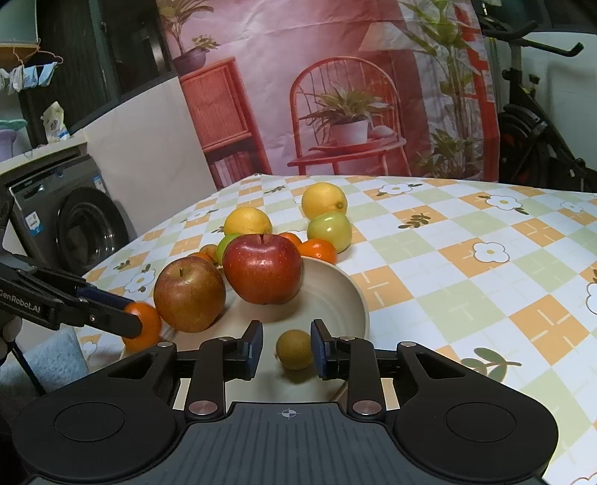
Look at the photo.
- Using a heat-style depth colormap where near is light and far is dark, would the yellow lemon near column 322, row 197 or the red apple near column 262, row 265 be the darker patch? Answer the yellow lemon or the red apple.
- the yellow lemon
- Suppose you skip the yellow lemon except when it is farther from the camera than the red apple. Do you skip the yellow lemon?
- no
